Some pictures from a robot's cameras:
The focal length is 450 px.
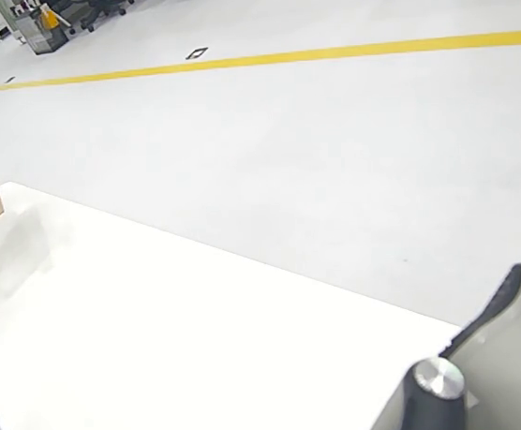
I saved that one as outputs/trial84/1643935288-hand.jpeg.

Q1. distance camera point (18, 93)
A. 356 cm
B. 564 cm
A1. A

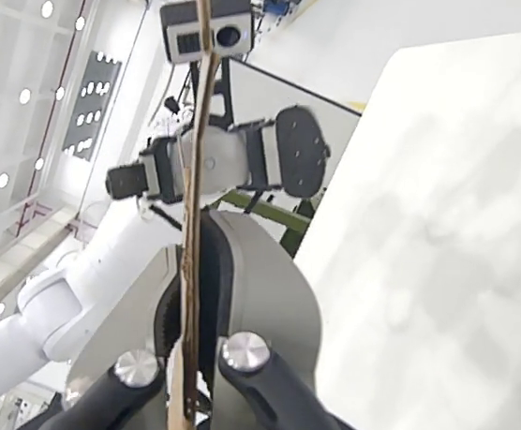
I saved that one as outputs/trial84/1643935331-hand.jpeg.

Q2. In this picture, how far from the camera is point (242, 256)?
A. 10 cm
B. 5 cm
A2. A

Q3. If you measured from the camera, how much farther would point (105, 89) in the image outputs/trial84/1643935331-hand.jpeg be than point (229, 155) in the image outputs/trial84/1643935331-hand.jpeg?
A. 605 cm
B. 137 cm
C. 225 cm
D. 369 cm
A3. A

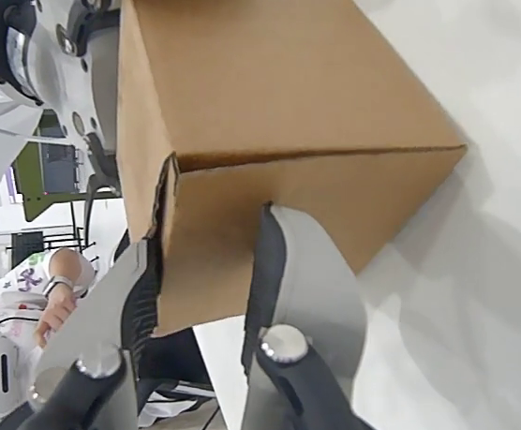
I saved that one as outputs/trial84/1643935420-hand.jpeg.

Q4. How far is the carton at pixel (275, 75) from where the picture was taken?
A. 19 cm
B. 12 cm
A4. B

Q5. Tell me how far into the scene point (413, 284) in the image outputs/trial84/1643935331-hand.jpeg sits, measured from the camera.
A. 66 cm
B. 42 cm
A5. B

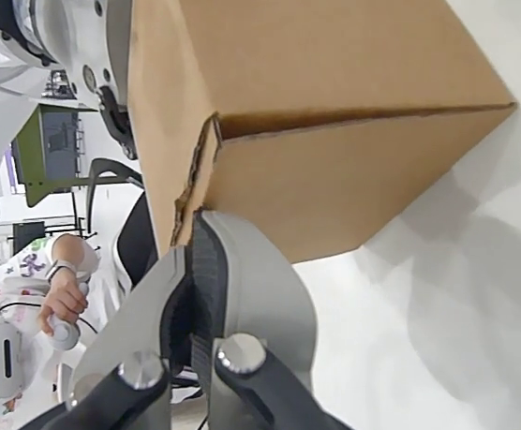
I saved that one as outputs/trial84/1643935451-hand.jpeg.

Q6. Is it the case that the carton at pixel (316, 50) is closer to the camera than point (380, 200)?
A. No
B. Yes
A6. B

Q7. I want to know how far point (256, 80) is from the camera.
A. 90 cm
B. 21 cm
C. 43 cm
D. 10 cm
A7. D

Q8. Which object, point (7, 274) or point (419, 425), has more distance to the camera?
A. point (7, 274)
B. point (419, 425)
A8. A

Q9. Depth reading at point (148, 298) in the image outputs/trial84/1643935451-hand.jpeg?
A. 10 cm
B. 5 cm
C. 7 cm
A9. A

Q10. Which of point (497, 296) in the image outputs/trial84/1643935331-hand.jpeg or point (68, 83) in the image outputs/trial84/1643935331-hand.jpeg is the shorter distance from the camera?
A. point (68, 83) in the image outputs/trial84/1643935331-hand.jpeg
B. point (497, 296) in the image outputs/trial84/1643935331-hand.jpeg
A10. B

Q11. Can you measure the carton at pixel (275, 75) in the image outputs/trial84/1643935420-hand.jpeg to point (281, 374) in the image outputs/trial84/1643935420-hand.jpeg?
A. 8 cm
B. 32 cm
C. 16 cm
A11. A

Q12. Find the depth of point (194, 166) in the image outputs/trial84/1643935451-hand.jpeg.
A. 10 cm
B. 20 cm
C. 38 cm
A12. A

